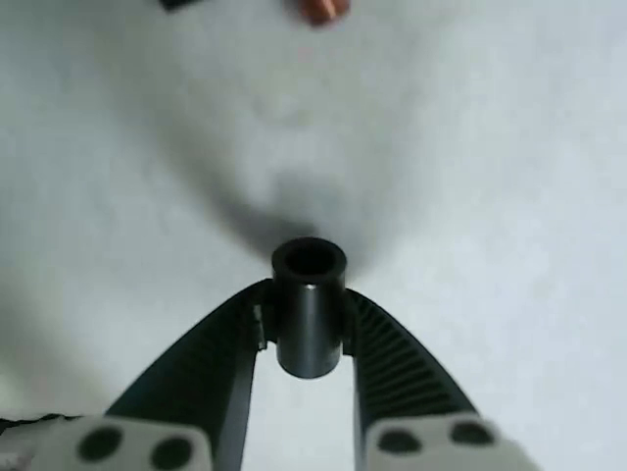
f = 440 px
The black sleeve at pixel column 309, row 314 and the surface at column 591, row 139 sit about 77 mm from each other.
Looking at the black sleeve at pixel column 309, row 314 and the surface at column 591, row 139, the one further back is the black sleeve at pixel column 309, row 314.
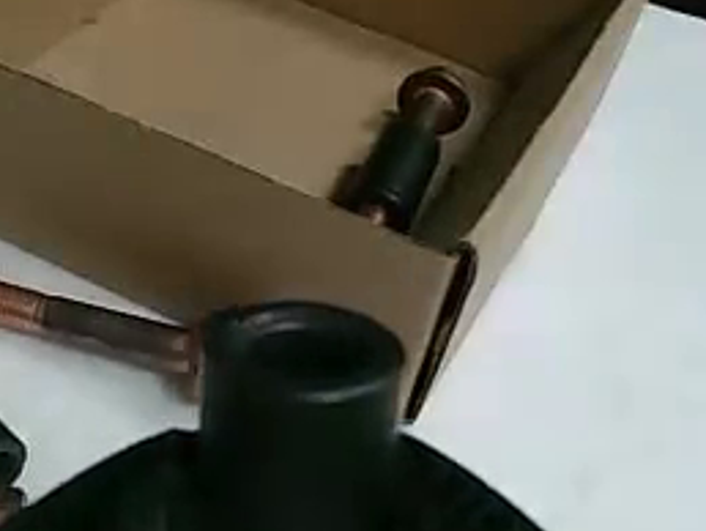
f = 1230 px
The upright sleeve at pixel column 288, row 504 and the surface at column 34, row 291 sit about 169 mm from each other.
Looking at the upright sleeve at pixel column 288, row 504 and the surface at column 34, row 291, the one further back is the surface at column 34, row 291.
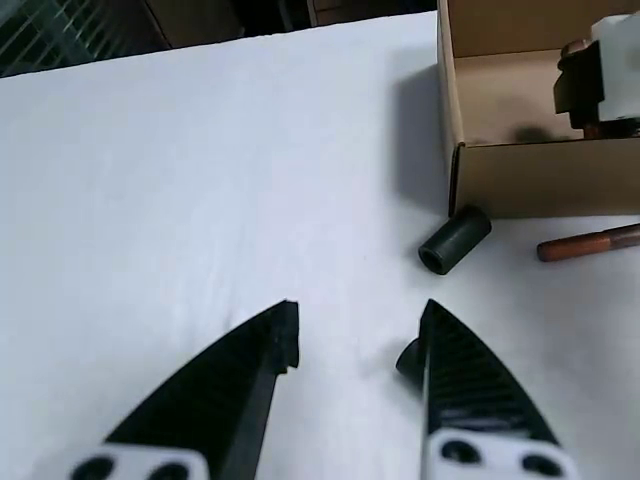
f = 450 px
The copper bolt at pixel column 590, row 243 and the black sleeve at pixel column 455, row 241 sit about 59 mm from each other.
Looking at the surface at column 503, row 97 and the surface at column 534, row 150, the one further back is the surface at column 503, row 97.
